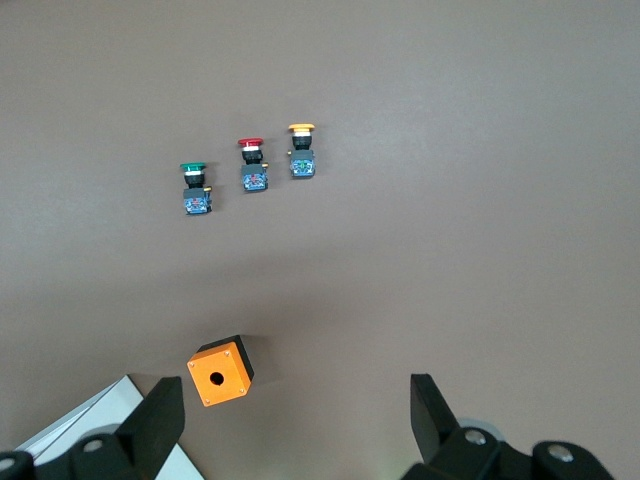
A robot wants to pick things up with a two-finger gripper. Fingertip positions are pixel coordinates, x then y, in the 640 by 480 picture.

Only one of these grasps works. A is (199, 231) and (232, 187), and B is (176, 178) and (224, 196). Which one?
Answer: B

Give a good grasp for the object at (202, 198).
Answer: [[199, 159], [201, 215]]

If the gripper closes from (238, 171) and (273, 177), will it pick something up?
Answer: Yes

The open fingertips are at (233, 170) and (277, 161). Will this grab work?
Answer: Yes

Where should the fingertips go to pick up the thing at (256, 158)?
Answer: [[237, 165], [274, 164]]

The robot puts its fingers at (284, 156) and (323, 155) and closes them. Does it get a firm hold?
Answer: Yes

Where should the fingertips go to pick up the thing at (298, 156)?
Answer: [[286, 163], [320, 163]]

